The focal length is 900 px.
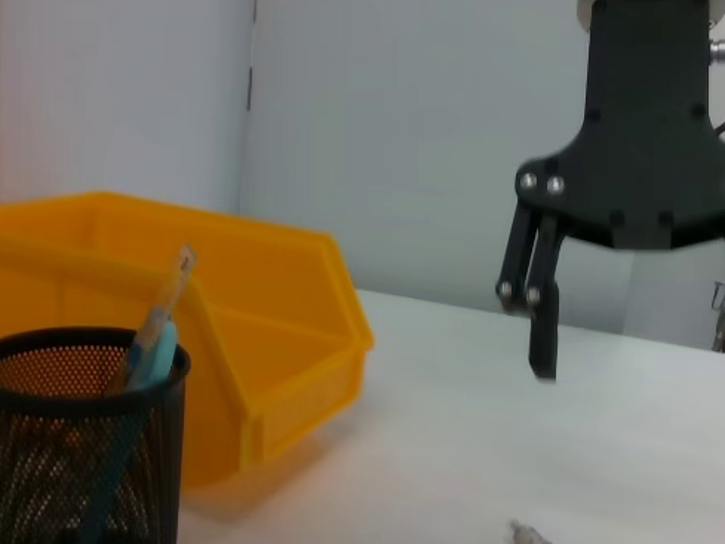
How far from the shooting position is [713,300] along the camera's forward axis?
2.343m

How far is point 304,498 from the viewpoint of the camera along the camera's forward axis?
1.539ft

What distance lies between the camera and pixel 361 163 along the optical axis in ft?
2.900

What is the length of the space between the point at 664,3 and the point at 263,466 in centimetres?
31.0

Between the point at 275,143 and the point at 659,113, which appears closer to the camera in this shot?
the point at 659,113

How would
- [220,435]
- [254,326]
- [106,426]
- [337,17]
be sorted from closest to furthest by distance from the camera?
[106,426]
[220,435]
[254,326]
[337,17]

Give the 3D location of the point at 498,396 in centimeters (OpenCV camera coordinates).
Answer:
(9.6, 8.8, 63.6)

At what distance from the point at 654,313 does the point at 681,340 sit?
9.7 cm

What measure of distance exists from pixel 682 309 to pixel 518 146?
5.760ft

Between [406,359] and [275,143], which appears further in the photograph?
[275,143]

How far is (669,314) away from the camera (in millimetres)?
2441

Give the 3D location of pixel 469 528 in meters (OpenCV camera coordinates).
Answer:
(0.053, 0.129, 0.456)

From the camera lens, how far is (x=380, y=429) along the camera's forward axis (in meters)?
0.564

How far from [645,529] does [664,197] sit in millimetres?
212

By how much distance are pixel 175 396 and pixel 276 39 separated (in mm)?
611

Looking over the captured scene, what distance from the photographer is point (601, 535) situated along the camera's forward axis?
461mm

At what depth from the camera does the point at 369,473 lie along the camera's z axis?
0.504 m

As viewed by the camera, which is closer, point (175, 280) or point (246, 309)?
point (175, 280)

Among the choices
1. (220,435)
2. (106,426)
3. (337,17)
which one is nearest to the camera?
(106,426)

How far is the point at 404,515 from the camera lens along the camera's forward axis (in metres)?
0.463

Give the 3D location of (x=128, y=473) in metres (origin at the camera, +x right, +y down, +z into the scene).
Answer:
(-0.086, 0.074, 0.336)

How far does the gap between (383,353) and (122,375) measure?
36.2 centimetres

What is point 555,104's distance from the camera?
2.667ft
